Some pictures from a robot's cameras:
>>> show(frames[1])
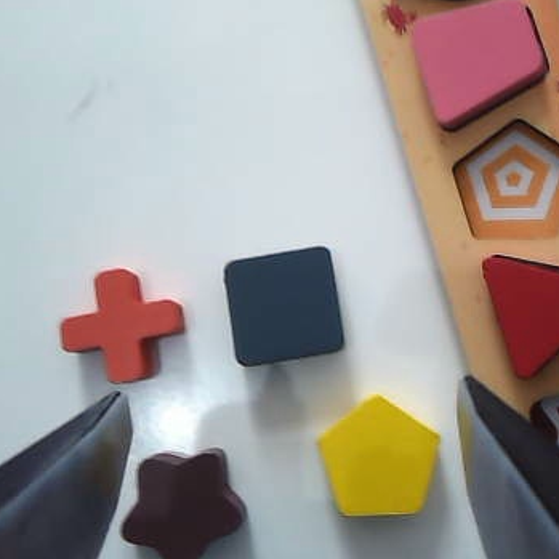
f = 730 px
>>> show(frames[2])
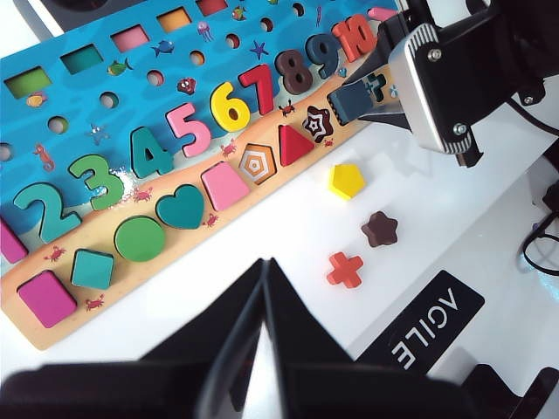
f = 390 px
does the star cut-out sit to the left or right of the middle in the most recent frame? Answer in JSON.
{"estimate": "right"}

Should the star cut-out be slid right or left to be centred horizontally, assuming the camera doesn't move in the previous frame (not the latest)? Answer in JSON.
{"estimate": "right"}

